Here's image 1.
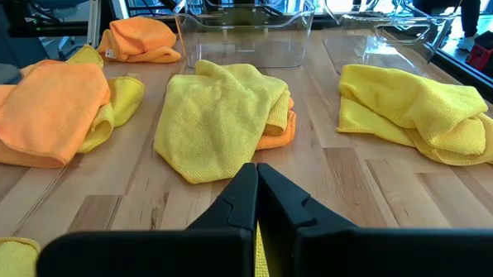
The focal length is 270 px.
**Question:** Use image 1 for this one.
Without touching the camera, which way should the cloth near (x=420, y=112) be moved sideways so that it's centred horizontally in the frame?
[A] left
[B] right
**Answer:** [A]

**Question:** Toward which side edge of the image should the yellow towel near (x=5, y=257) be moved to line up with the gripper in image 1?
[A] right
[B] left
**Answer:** [A]

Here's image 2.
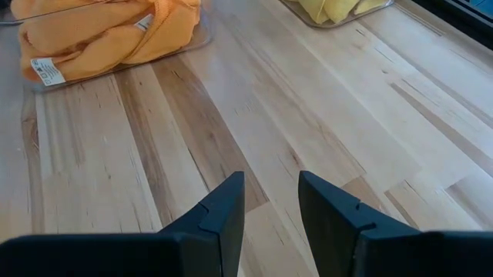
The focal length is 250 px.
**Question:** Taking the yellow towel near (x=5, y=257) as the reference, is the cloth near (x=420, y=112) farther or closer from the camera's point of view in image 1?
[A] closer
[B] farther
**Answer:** [B]

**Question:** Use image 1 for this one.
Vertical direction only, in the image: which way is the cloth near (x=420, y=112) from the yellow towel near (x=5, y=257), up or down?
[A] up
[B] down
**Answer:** [A]

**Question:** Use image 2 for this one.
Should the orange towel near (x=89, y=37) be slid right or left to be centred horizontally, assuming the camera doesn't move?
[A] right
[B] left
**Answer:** [A]

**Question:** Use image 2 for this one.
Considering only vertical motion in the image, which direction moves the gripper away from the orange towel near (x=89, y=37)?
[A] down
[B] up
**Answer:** [A]

